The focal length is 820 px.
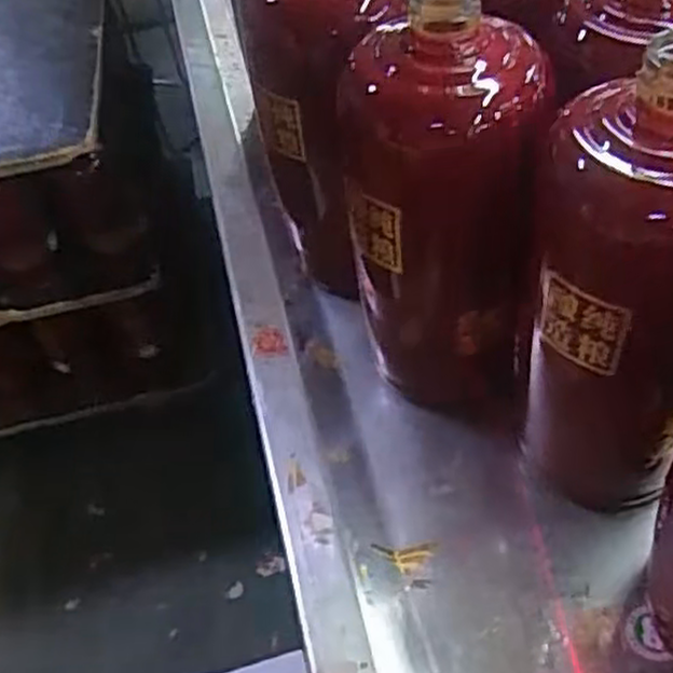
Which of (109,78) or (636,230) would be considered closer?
(636,230)

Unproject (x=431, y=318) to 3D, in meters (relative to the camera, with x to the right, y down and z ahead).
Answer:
(0.047, -0.009, 0.396)

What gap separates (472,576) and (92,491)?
3.274 feet

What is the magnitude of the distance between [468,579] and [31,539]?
1.032m

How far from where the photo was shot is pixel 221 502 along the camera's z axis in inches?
48.89

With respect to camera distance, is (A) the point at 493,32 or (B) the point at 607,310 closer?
(B) the point at 607,310

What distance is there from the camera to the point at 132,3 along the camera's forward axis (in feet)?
6.045

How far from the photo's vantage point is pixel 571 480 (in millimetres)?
349

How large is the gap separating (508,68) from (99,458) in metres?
1.068

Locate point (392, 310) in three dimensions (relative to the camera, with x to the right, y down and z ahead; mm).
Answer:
(29, -14, 420)

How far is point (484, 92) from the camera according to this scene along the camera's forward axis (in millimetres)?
279

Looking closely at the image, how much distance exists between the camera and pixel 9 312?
1061 millimetres

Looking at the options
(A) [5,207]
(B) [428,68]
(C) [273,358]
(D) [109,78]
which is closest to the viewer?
(B) [428,68]

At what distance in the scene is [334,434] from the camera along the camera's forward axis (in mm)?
383

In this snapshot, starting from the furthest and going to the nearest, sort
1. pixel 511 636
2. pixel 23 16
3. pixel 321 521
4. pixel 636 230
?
pixel 23 16 > pixel 321 521 > pixel 511 636 > pixel 636 230

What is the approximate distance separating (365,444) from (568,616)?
0.115m

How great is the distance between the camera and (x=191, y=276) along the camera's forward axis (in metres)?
1.134

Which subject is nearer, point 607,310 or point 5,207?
point 607,310

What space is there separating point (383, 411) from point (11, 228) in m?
0.809

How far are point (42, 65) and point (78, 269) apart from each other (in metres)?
0.264

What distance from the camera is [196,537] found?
1235 mm

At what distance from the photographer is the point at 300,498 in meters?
0.357

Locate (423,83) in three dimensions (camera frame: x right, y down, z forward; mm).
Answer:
(30, -88, 282)
